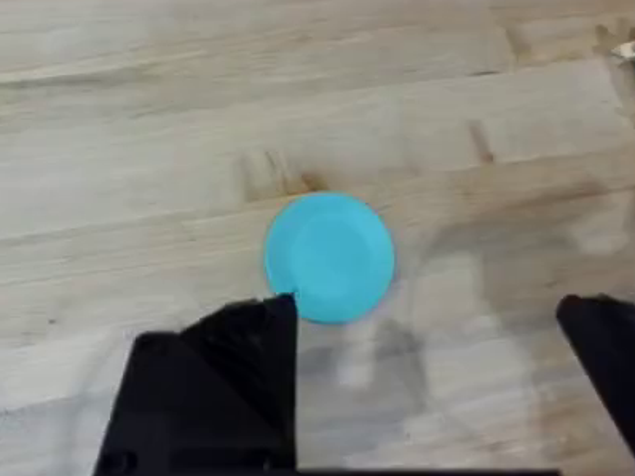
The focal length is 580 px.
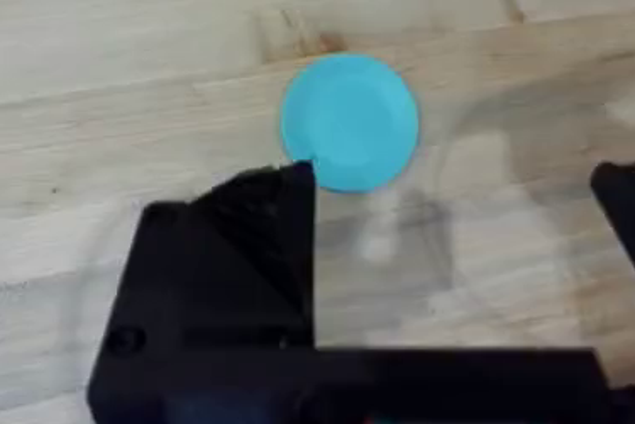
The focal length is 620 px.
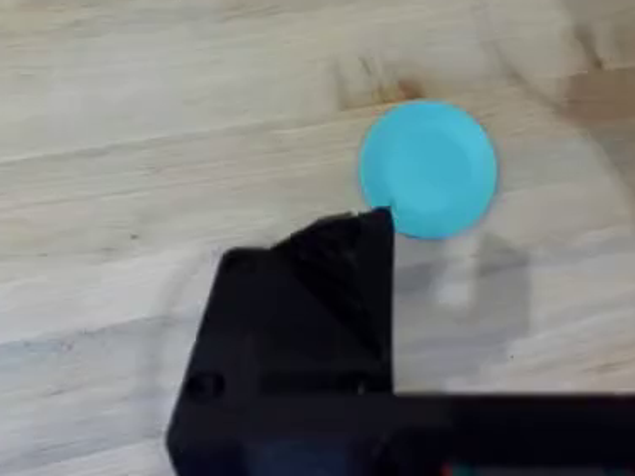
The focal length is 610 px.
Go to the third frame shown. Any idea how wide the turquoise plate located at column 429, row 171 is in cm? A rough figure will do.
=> 12 cm.
